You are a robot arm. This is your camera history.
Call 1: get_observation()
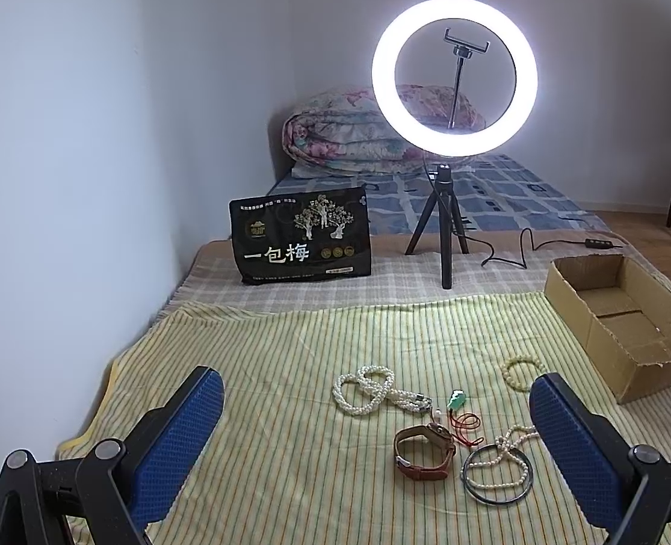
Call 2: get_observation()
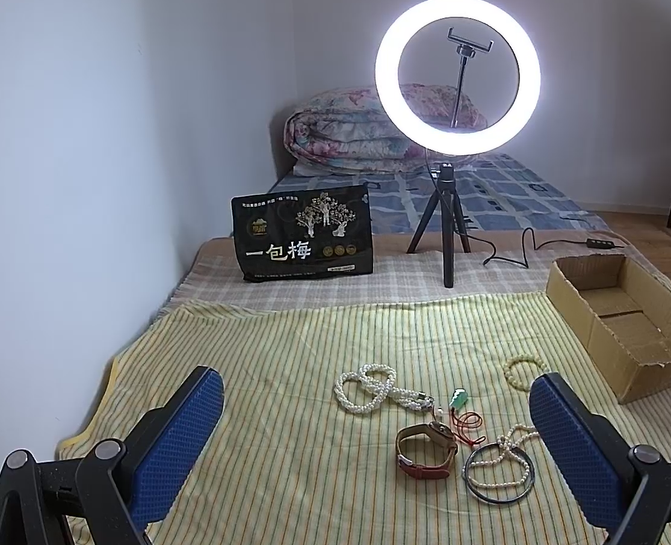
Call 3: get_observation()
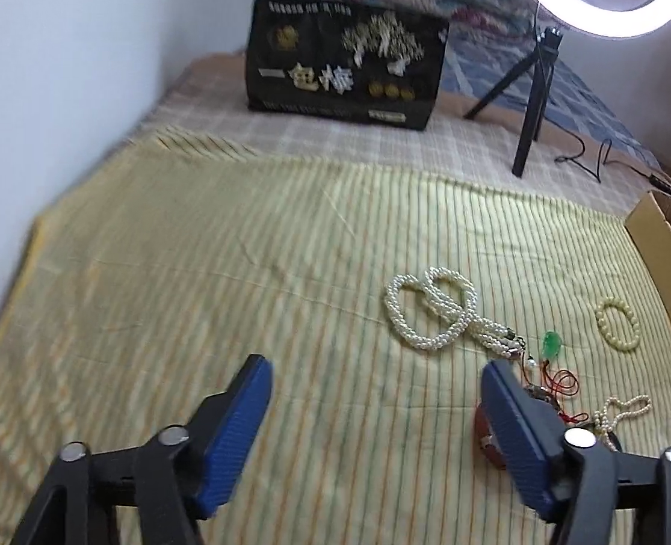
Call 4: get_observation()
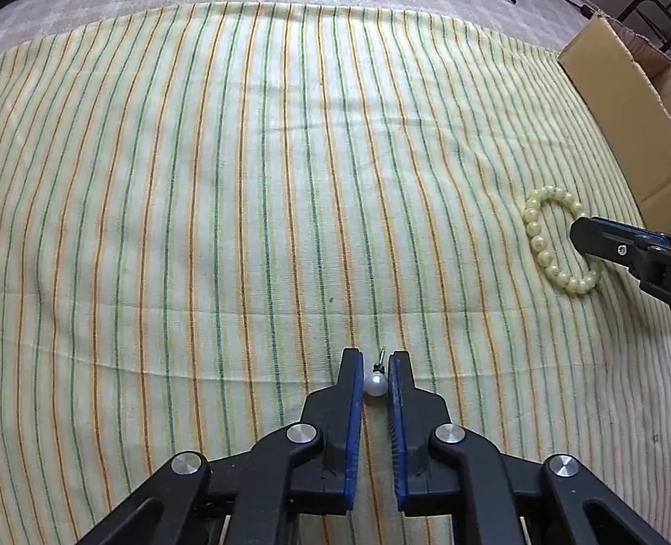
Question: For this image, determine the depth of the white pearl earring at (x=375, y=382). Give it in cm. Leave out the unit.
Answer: 12.2

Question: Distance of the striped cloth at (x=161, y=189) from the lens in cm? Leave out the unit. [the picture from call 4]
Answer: 13.1

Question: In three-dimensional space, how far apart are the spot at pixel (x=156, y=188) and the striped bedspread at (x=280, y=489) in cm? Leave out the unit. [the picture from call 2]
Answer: 51.3

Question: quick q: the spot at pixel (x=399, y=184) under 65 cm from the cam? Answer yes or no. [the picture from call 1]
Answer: No.

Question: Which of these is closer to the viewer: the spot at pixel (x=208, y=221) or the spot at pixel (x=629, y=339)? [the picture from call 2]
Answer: spot at pixel (x=629, y=339)

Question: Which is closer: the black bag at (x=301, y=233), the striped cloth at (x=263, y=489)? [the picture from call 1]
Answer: striped cloth

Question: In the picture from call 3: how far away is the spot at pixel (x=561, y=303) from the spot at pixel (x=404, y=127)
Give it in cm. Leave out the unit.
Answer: 28.8

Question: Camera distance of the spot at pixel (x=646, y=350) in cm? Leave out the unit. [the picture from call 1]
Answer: 36.7

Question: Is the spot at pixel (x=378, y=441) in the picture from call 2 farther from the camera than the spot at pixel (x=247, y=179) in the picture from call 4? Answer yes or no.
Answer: Yes.

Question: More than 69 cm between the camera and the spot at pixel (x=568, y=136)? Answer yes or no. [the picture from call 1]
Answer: Yes.

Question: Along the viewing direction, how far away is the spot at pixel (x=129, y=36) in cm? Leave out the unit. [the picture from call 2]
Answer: 42.5

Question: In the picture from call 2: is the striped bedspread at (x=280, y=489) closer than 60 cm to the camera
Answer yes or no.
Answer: Yes.

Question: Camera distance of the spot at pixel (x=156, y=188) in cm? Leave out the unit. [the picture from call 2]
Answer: 58.0

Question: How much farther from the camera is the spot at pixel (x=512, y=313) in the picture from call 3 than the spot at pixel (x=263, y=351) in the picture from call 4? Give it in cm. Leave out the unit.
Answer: 15.3

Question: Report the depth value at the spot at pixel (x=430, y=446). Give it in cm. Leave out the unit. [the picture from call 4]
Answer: 7.0

